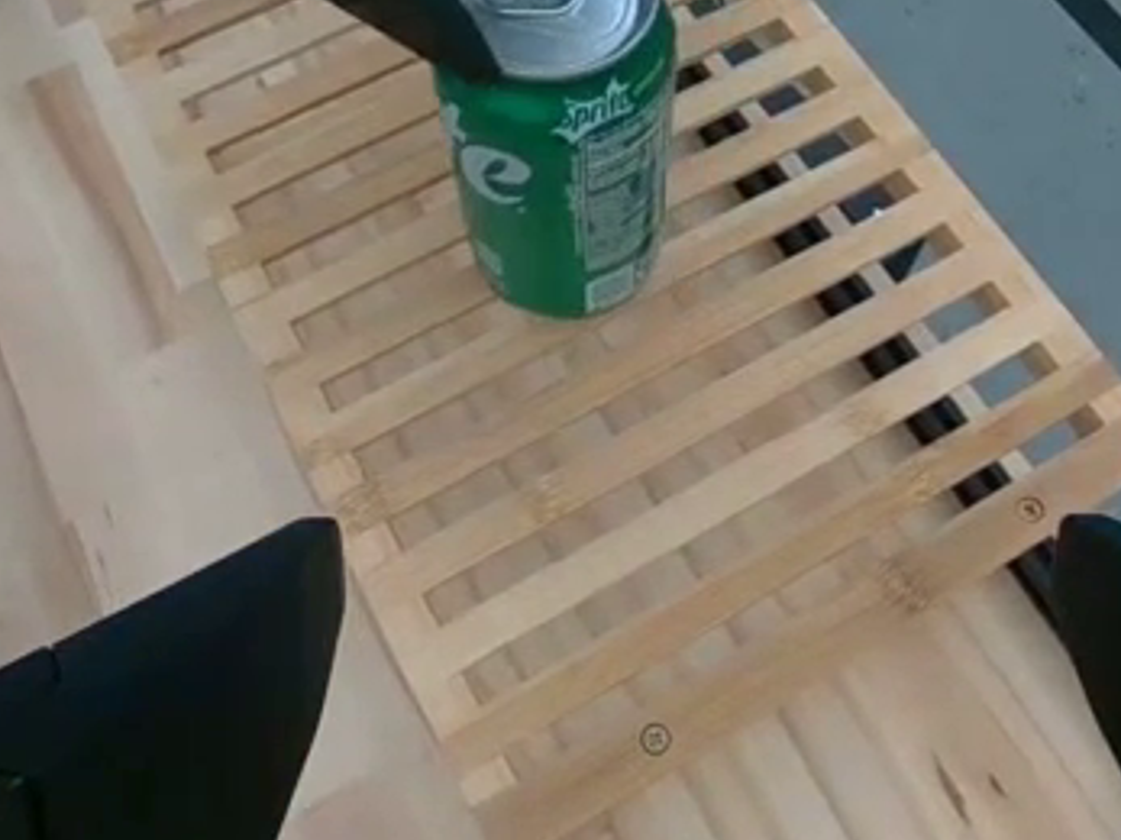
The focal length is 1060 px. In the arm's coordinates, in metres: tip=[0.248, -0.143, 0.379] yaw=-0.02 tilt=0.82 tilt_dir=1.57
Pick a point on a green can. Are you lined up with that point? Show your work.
Green can: pixel (554, 111)
Spot straight below the gripper: (660, 773)
Offset right in the image ≈ -0.028 m
Offset up in the image ≈ 0.143 m
Image right, in the arm's axes = (cos(yaw), sin(yaw)) = (cos(-0.02), sin(-0.02)) = (1.000, -0.020)
Image up, in the arm's axes = (-sin(yaw), cos(yaw)) = (0.020, 1.000)
Move = offset right · image right + offset up · image up = -0.028 · (1.000, -0.020) + 0.143 · (0.020, 1.000) = (-0.025, 0.144) m
New position = tip + move = (0.248, -0.143) + (-0.025, 0.144) = (0.223, 0.001) m
Length of the move = √((-0.025)² + 0.144²) = 0.146 m
Lined up (within 0.02 m)? 0.146 ≥ 0.02, so no
